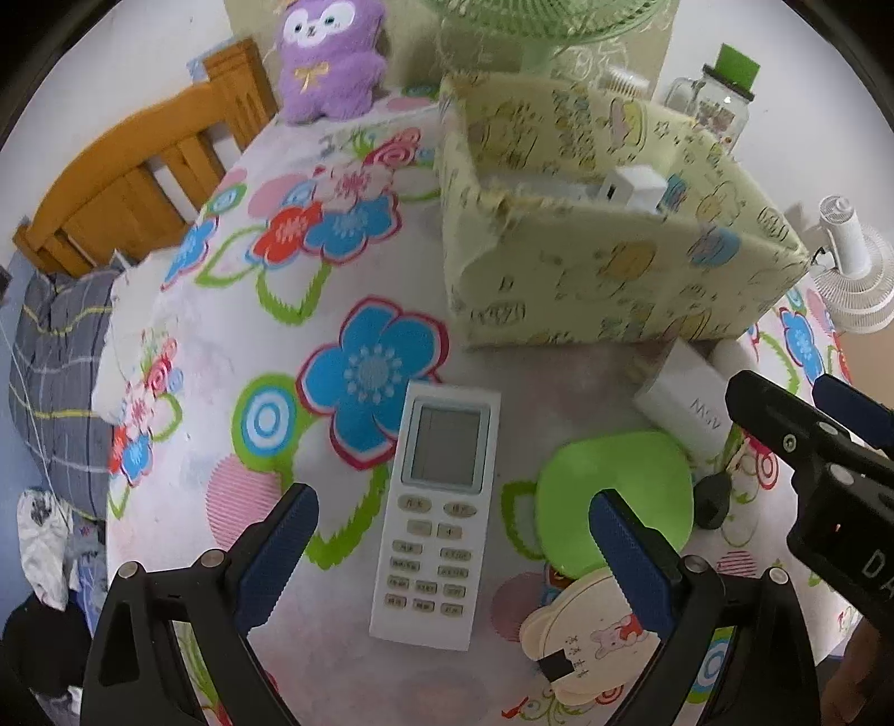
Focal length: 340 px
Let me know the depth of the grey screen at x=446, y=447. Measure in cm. 14.9 centimeters
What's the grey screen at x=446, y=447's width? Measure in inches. 1.0 inches
